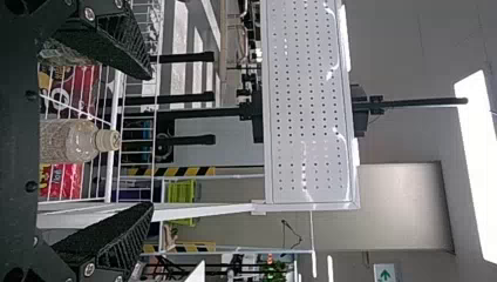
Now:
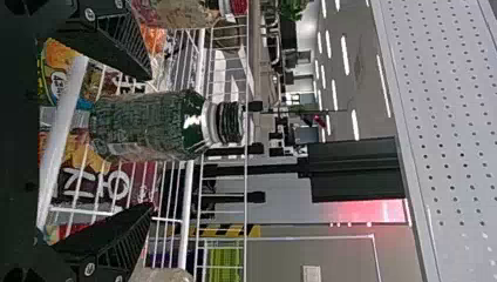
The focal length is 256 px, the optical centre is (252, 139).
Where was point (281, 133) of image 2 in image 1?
[249, 90]
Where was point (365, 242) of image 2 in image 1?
hidden
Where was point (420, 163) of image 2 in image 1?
[272, 84]
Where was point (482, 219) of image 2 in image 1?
[301, 117]
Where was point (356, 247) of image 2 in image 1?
hidden
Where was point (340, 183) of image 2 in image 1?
hidden
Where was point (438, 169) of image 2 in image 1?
[282, 87]
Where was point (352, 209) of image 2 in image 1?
hidden
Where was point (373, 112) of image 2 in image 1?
hidden
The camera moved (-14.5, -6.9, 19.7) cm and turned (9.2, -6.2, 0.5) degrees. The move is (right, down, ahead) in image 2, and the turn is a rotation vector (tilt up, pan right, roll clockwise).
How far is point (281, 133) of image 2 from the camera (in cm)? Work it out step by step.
In image 1: (249, 90)
Lens distortion: small
Without the rotation = (249, 90) rotated by (-9.2, 6.2, -0.5) degrees = (276, 132)
Shift in x = 276 - 281 = -5 px, too small to triangulate
Estimated depth ~ 859.5 cm
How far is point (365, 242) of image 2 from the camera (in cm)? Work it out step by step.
In image 1: hidden, so can't triangulate
Estimated depth ~ 178.0 cm
